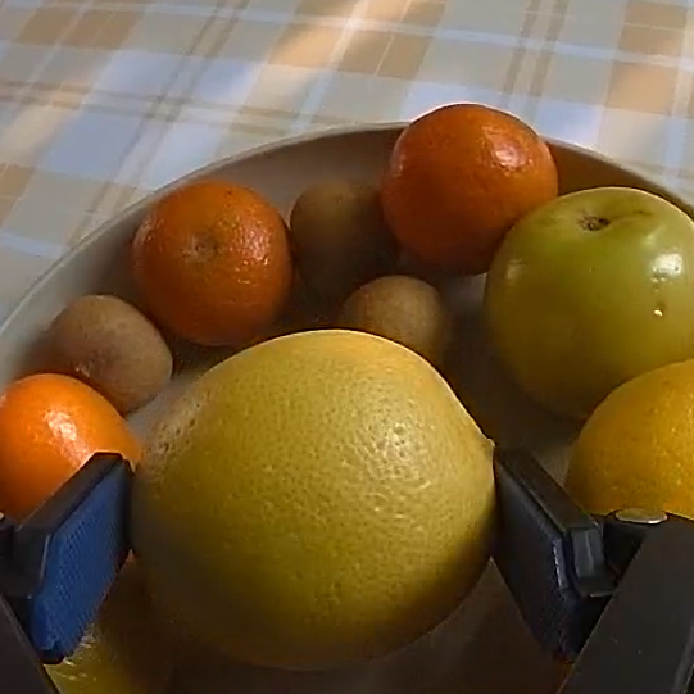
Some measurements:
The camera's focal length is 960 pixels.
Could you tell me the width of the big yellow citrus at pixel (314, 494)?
About 1.8 inches.

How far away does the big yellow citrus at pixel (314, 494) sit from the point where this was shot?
About 4.4 inches.

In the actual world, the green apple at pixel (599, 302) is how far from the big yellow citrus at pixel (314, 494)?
About 3.3 inches.

